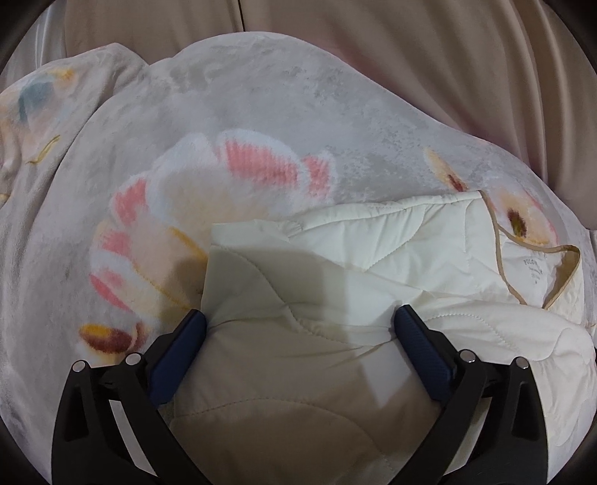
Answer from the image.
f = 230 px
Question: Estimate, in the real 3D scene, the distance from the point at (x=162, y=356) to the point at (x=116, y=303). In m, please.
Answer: 0.078 m

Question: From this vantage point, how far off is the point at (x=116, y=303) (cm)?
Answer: 11.1 cm

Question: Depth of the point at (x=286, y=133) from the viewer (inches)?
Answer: 7.4 in

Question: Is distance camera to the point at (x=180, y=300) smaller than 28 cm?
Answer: yep

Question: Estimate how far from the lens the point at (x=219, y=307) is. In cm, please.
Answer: 11.8 cm

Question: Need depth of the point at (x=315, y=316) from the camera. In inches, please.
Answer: 4.7 in

